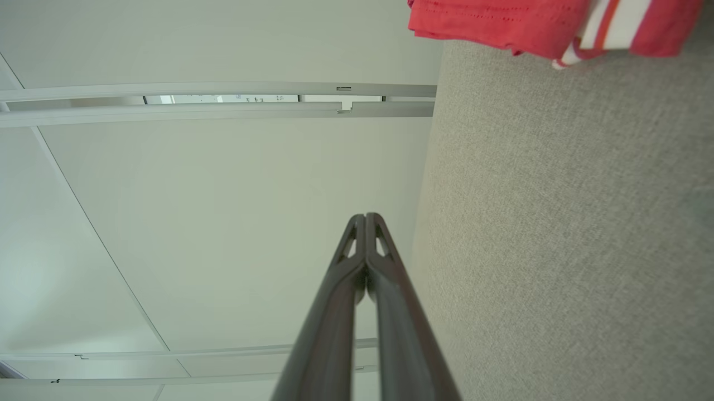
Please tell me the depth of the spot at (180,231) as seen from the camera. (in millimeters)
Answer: 829 millimeters.
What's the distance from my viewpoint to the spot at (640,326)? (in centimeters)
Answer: 11.9 centimeters.
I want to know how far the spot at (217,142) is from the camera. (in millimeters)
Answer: 706 millimeters.
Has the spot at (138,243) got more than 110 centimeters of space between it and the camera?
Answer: No.
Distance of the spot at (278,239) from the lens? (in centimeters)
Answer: 87.9 centimeters.
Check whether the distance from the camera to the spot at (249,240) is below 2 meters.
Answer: Yes.
